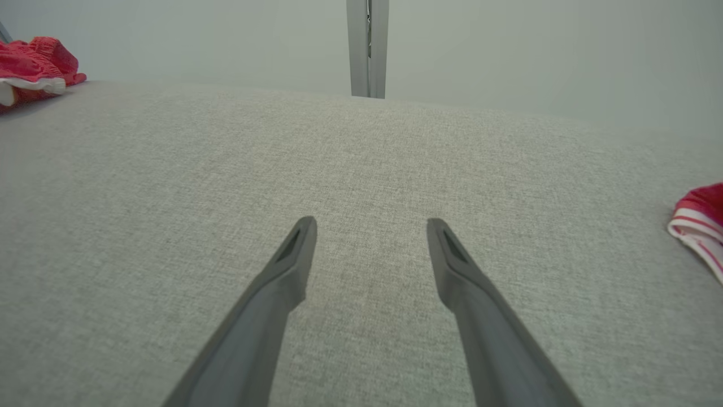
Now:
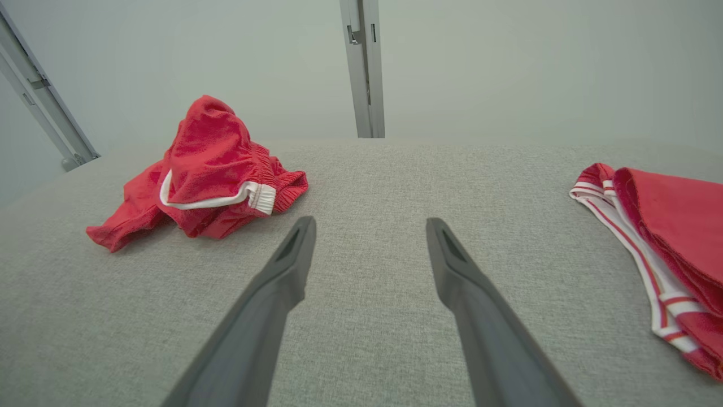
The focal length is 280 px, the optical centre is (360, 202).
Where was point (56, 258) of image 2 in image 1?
out of view
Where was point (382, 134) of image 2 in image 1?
[381, 95]
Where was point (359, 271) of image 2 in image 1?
[298, 360]
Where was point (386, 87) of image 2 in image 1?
[391, 34]
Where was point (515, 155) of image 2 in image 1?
[571, 146]
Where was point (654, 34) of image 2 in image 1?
out of view
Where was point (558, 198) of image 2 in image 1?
[650, 231]
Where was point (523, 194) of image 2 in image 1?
[597, 219]
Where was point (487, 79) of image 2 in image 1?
[522, 38]
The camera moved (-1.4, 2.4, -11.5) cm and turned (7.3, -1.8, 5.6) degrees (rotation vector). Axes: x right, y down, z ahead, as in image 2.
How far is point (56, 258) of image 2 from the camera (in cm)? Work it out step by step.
In image 1: out of view, so can't triangulate
Depth ≈ 27.5 cm
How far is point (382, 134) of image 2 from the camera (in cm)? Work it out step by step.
In image 1: (381, 95)
Lens distortion: small
Corrected for the turn = (381, 95) rotated by (-7.3, 1.8, -5.6) degrees = (380, 132)
Parallax in x = 380 − 382 = -2 px, too small to triangulate
Depth ≈ 73.8 cm
